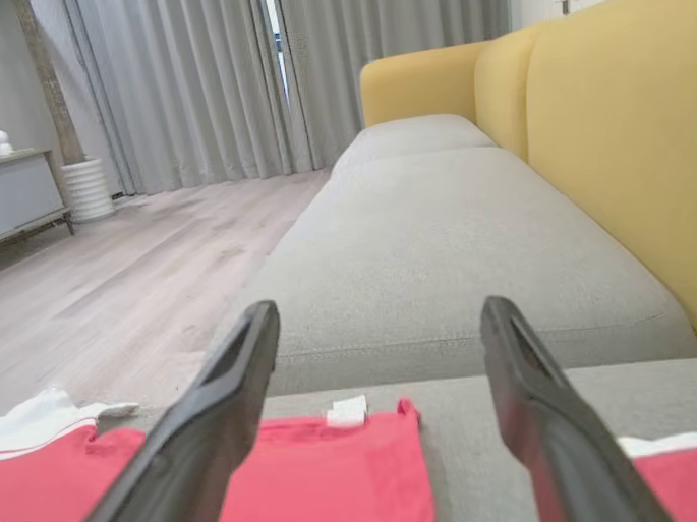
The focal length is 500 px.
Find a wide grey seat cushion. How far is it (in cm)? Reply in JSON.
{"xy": [443, 228], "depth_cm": 73.3}
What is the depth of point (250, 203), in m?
2.892
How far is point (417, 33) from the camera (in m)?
3.284
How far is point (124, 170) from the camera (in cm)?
376.0
